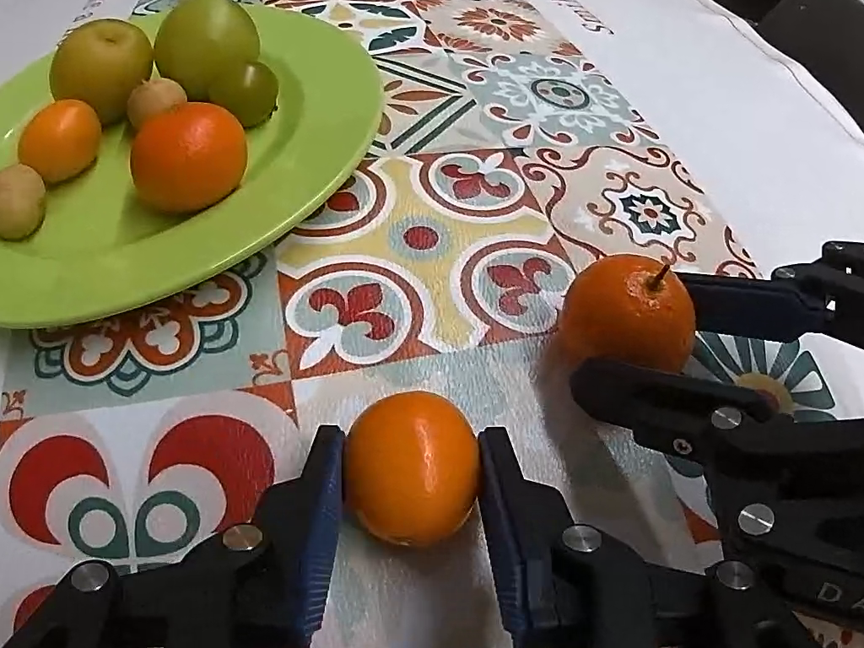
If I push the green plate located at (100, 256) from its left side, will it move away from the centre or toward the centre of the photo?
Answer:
toward the centre
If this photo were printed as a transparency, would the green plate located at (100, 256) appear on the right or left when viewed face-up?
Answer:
left
